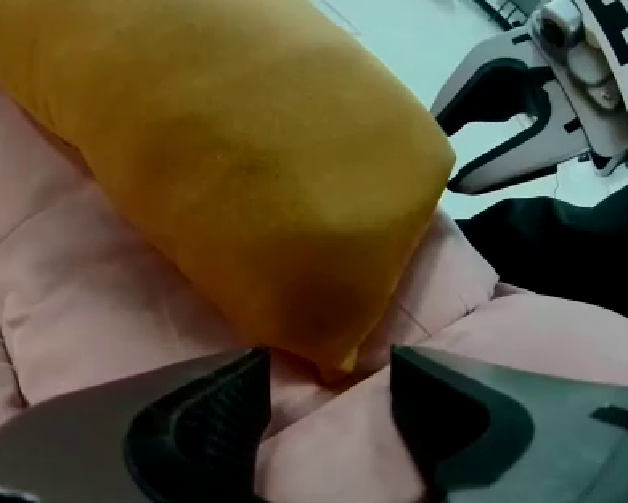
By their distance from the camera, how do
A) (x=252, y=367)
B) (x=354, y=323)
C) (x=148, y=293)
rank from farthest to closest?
(x=148, y=293)
(x=354, y=323)
(x=252, y=367)

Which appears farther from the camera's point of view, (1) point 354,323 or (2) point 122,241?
(2) point 122,241

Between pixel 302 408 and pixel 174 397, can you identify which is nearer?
pixel 174 397

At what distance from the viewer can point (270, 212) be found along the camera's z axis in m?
0.102

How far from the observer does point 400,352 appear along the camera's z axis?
90 mm

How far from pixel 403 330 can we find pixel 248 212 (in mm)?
114

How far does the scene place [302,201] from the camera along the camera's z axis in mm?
101

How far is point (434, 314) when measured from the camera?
0.482 feet

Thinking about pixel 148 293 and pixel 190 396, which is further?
pixel 148 293

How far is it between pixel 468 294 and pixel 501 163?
0.094 m

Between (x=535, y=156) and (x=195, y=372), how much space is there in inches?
7.55

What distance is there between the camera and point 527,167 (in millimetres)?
109

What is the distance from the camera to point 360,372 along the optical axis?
137mm

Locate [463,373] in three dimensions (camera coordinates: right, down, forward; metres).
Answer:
(0.043, 0.037, 0.061)

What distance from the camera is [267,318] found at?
0.118m

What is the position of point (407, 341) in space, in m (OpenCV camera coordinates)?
(0.057, 0.057, 0.141)

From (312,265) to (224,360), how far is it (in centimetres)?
5.3

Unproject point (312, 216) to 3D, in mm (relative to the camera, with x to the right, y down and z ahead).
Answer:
(-1, -15, 102)

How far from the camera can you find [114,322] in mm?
132

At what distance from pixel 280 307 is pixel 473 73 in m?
0.194

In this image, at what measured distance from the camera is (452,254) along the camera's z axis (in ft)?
0.535

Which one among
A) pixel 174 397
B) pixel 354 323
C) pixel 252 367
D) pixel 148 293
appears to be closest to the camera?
pixel 174 397

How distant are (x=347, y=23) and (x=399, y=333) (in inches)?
58.57
